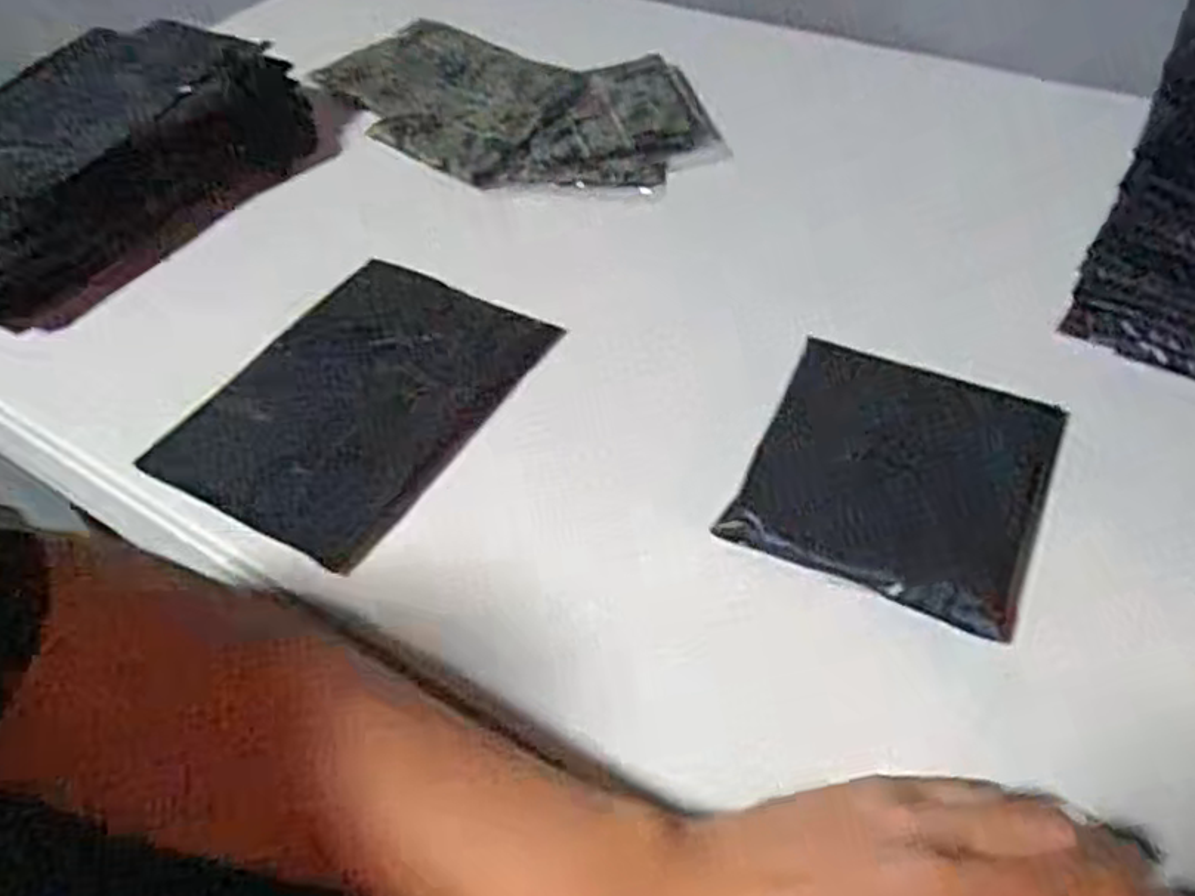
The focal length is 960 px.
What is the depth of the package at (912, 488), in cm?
44.8
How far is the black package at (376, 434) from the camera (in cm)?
51.7
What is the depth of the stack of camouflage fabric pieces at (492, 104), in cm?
71.9
